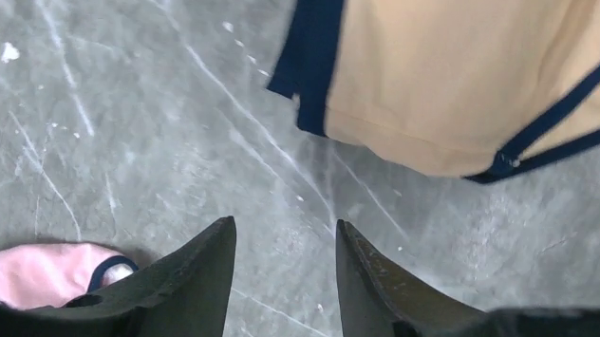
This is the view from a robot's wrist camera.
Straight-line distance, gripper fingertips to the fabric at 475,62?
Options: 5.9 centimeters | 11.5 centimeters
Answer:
11.5 centimeters
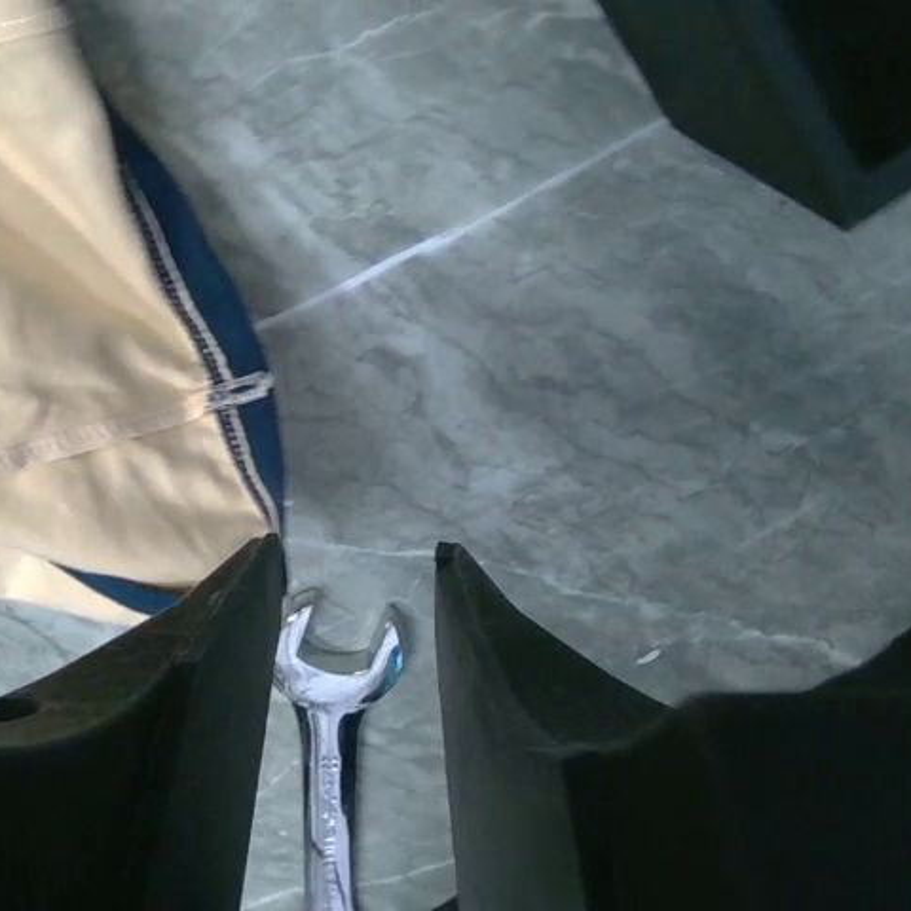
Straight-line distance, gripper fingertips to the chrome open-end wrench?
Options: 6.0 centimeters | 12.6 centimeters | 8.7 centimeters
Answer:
12.6 centimeters
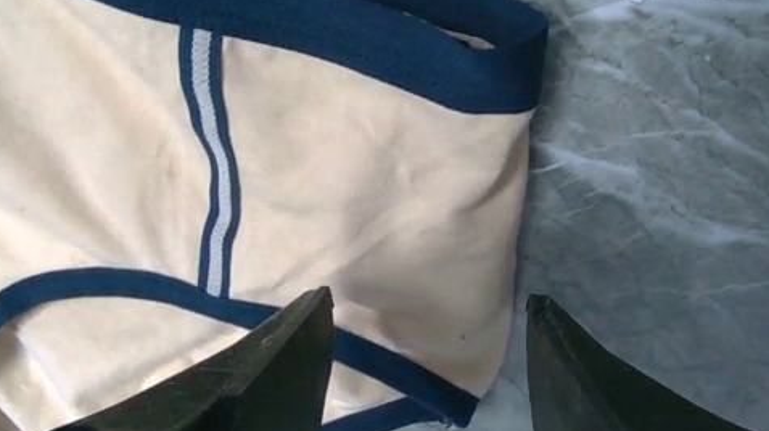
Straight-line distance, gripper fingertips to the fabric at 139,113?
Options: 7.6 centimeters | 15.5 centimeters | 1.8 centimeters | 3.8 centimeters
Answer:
7.6 centimeters
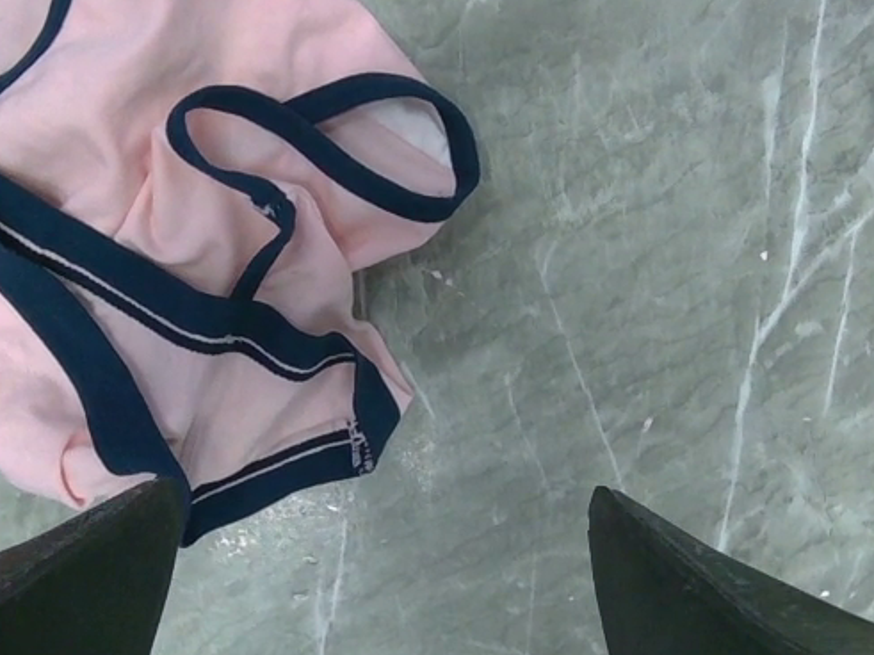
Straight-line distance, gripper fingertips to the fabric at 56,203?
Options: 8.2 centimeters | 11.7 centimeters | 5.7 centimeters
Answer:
11.7 centimeters
